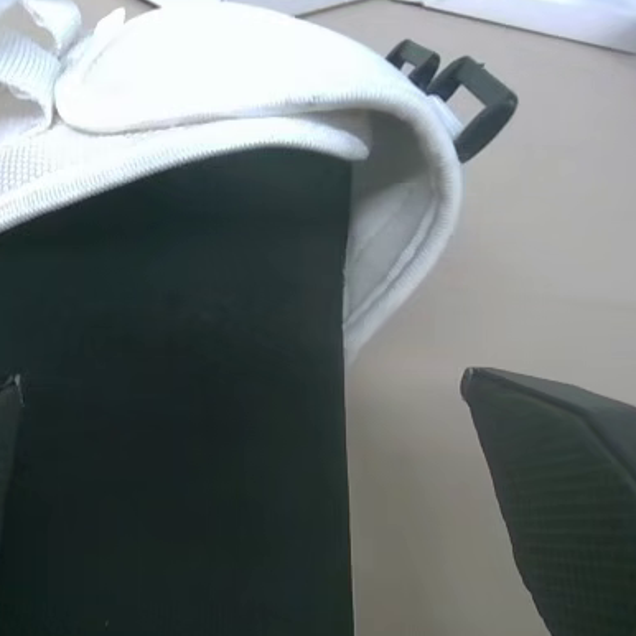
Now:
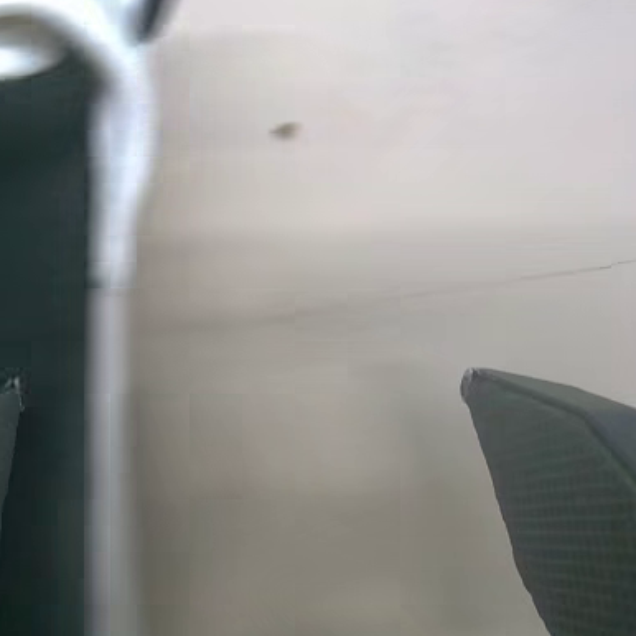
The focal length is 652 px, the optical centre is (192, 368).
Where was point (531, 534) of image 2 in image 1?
on the gripper
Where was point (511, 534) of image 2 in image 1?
on the gripper
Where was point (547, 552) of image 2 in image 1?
on the gripper
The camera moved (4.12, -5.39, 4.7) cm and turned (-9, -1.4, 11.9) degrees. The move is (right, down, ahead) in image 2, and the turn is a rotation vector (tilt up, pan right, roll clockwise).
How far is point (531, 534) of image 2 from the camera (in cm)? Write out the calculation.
Match in image 1: it moves with the camera, so can't triangulate
Depth by eye ≈ 8.4 cm
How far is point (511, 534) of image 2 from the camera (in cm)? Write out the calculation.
Match in image 1: it moves with the camera, so can't triangulate
Depth by eye ≈ 9.0 cm
